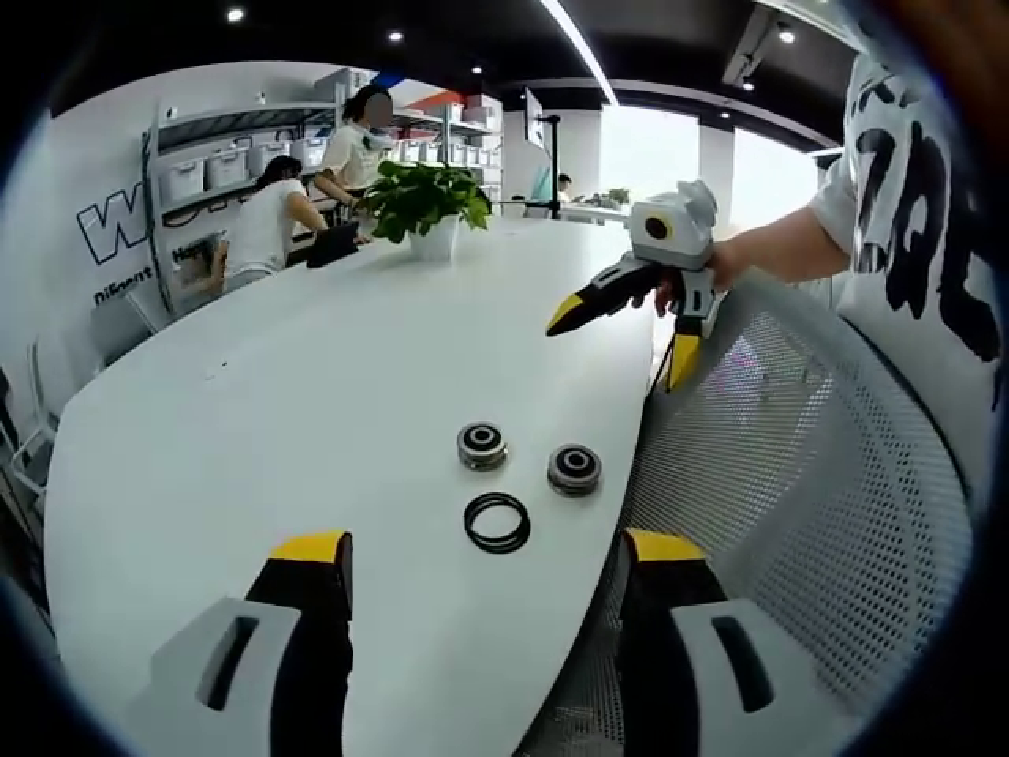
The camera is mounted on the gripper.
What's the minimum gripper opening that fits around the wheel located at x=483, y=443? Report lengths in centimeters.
4.0
